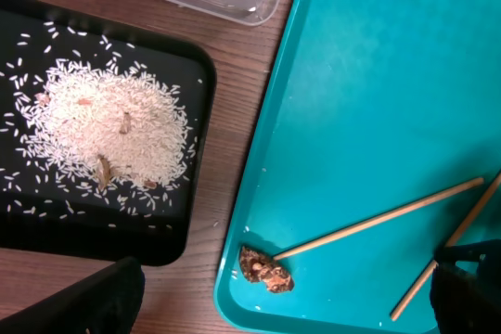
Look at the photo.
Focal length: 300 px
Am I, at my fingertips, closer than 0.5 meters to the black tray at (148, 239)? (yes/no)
yes

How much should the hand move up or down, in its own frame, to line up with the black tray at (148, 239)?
down by 0.114 meters

